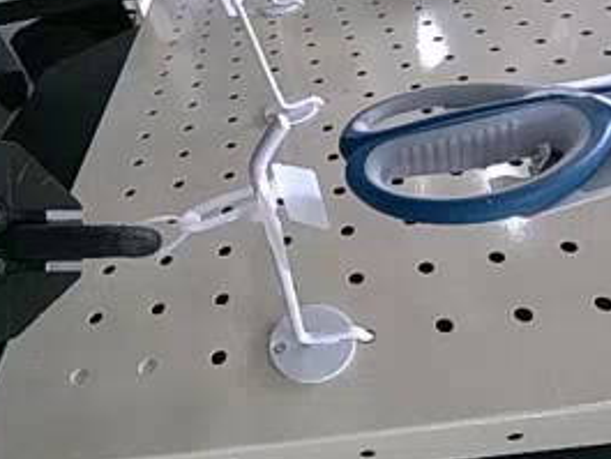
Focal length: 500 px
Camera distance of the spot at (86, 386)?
The spot at (86, 386) sits 19.4 cm from the camera.
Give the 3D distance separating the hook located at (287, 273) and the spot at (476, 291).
The estimated distance from the spot at (476, 291) to the hook located at (287, 273) is 8.1 cm.
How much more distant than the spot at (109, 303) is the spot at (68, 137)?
The additional distance from the camera to the spot at (68, 137), beyond the spot at (109, 303), is 32.9 cm.
